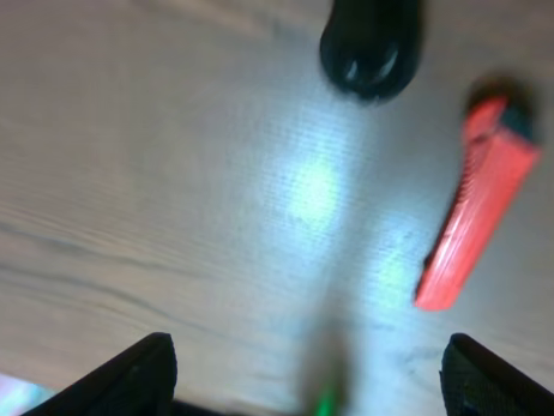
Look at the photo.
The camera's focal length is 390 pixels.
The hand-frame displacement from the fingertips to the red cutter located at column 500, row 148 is 9.7cm right, 1.8cm up and 11.7cm forward.
